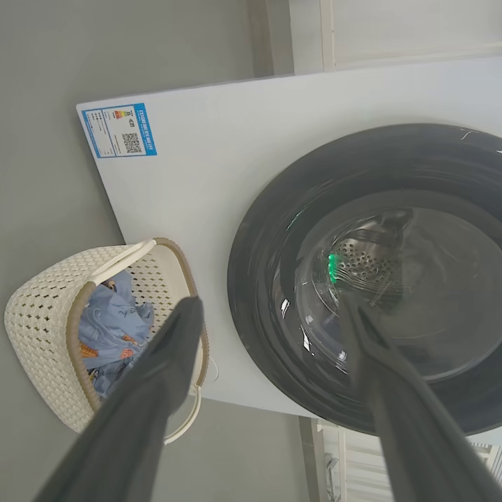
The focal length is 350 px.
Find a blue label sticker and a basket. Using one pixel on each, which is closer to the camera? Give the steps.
Blue label sticker: pixel (117, 124), depth ≈ 44.6 cm
Basket: pixel (43, 312), depth ≈ 36.9 cm
Depths: 36.9 < 44.6
Closer to the camera: basket
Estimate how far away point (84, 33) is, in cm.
48.8
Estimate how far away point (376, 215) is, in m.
0.435
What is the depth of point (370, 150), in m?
0.353
